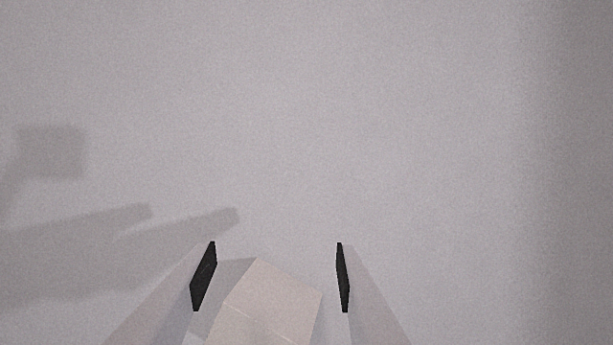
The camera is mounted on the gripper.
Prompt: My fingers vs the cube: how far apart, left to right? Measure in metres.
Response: 0.01 left

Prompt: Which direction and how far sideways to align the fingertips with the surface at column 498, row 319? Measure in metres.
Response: 0.13 right

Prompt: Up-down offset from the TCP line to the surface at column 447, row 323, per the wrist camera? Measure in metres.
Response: 0.09 down

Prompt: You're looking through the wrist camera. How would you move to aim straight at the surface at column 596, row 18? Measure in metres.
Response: 0.15 right / 0.09 up

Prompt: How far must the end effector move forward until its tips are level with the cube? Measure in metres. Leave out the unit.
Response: 0.03

